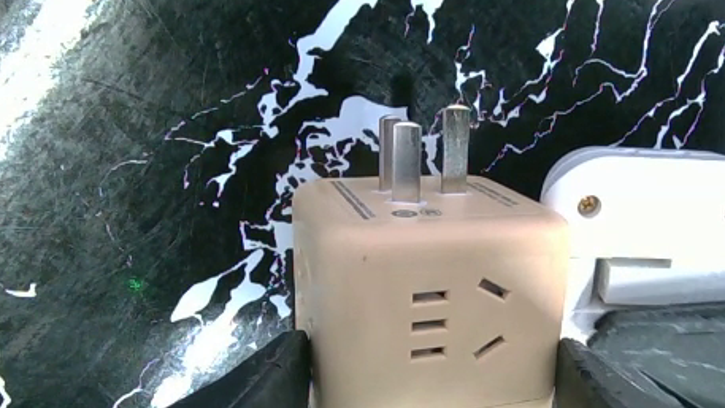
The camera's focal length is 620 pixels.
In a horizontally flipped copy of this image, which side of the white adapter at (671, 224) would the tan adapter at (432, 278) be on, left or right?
right

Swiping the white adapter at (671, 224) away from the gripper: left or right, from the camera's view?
right

